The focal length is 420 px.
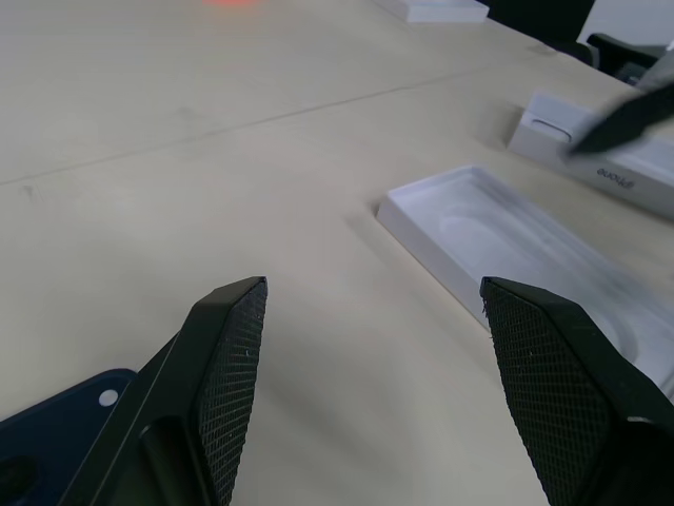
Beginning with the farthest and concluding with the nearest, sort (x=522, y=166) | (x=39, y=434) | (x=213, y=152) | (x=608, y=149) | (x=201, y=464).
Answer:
(x=522, y=166) → (x=213, y=152) → (x=608, y=149) → (x=39, y=434) → (x=201, y=464)

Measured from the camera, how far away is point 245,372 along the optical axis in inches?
3.25

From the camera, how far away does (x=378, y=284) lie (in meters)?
0.216

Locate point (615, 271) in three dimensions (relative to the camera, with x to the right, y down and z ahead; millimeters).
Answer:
(178, 9, 261)

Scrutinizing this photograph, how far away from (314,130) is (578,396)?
0.271 meters

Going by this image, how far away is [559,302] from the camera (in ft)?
0.257

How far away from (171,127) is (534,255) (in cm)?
24.7

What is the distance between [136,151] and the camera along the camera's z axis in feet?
0.812

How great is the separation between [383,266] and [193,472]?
0.570ft

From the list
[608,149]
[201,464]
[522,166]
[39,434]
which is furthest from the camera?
[522,166]

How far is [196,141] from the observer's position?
0.873 feet

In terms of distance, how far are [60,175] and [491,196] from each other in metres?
0.267

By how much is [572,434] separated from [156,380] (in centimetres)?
6.6

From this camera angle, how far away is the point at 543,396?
2.87 inches

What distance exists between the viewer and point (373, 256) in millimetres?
229

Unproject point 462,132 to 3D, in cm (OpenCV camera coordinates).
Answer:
(10.8, -10.7, 35.3)

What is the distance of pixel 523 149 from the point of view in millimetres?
343

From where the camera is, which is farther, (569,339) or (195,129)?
(195,129)

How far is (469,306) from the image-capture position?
0.216m

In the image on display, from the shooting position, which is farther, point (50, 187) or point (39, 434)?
point (50, 187)

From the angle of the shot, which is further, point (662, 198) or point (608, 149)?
point (662, 198)

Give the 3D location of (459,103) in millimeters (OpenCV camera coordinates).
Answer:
(116, -145, 389)

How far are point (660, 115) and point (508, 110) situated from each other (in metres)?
0.241
